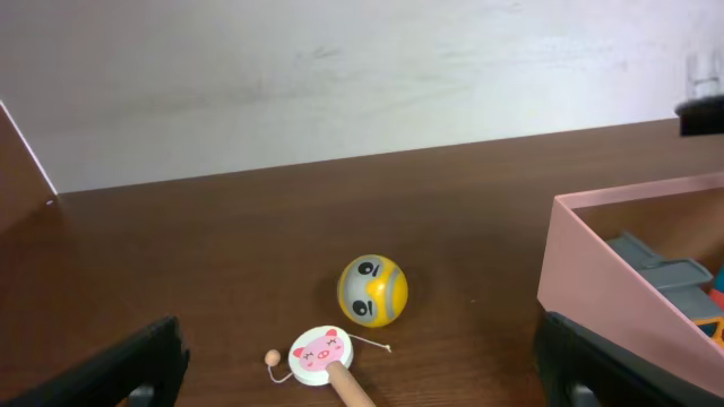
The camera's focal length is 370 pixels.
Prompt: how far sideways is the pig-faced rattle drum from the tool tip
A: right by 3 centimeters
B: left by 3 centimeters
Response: B

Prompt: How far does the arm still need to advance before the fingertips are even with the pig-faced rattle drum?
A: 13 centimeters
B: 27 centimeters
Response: A

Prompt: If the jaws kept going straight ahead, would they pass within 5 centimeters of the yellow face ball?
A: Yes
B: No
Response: B

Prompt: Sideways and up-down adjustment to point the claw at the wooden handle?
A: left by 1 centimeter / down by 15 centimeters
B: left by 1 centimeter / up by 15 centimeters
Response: A

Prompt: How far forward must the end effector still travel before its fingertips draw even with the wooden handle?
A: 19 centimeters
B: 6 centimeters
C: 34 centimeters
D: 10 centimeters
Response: D

